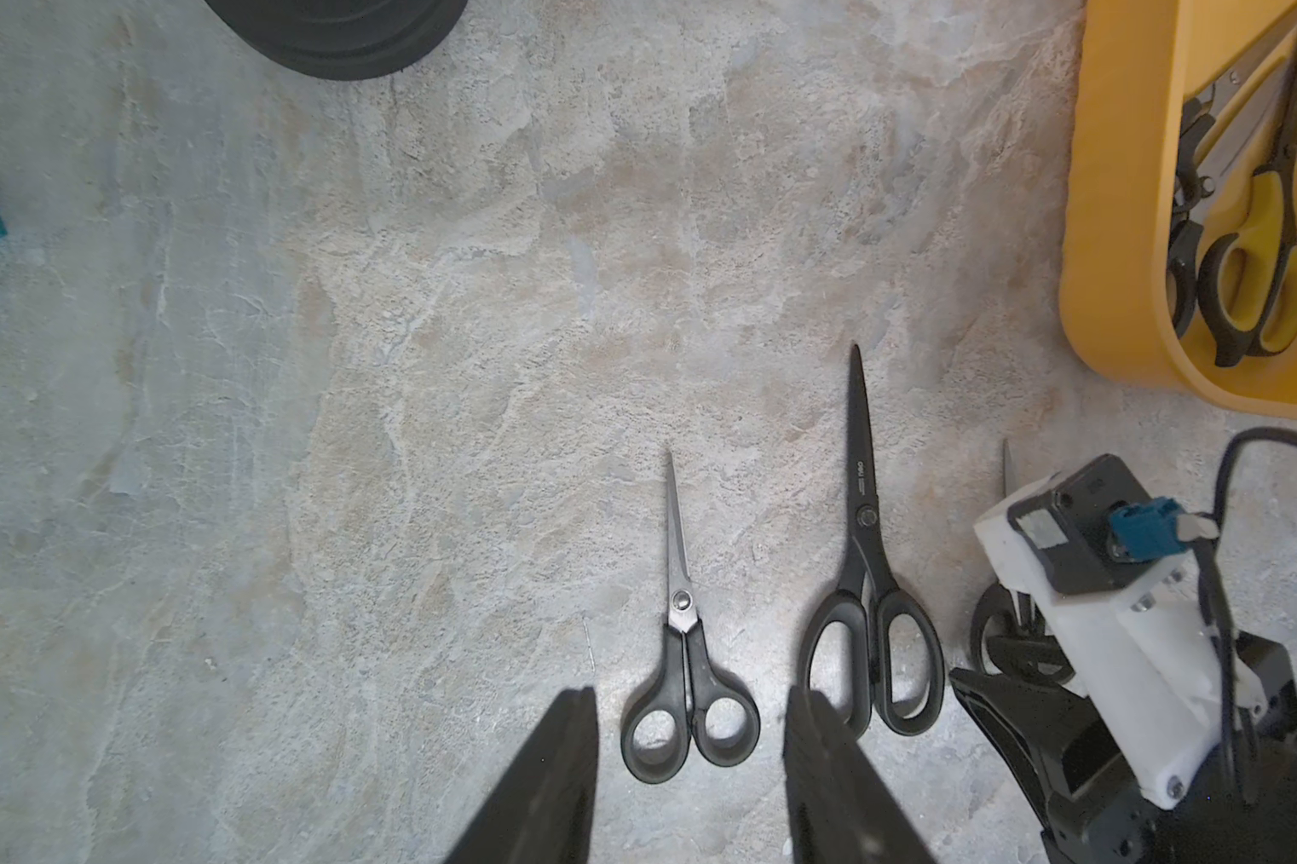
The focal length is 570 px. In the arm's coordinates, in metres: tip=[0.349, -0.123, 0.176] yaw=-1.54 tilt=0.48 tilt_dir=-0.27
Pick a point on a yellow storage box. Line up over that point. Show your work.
Yellow storage box: at (1112, 203)
Spot straight below the gripper: (648, 490)
Offset right in the picture ≈ 0.193 m
Offset up in the picture ≈ 0.115 m
Picture right, in the arm's axes = (cos(yaw), sin(yaw)) = (cos(-1.54), sin(-1.54)) = (0.031, -1.000)
Picture up, in the arm's axes = (-sin(yaw), cos(yaw)) = (1.000, 0.031)
Move = offset right × picture right + offset up × picture up = 0.193 × (0.031, -1.000) + 0.115 × (1.000, 0.031) = (0.121, -0.189) m
Goal = tip + move = (0.349, -0.123) + (0.121, -0.189) = (0.470, -0.312) m
Distance to move = √(0.121² + (-0.189)²) = 0.224 m
Lined up to begin with (within 0.02 m)? 0.224 ≥ 0.02, so no
